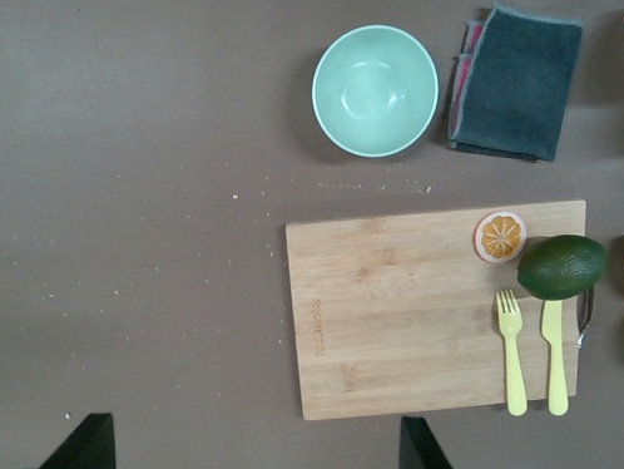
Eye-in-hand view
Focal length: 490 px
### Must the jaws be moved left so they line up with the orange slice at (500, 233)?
No

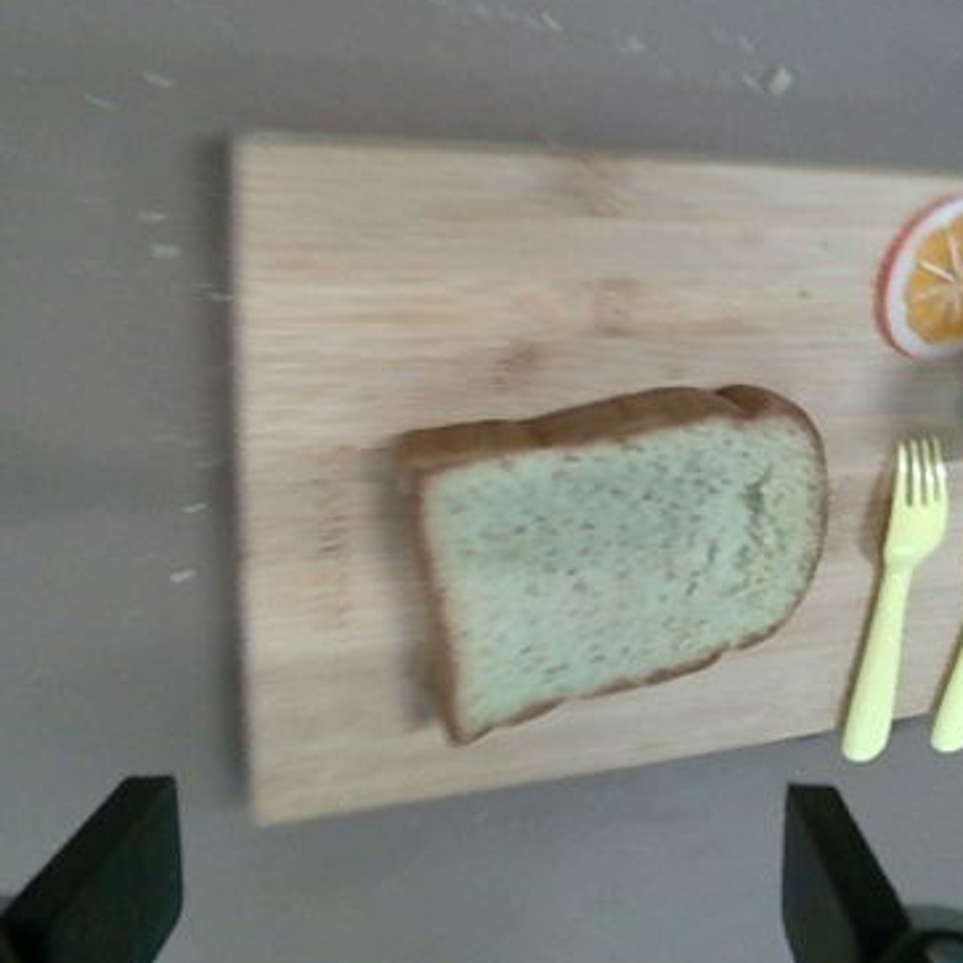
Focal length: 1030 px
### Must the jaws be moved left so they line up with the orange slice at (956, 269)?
No

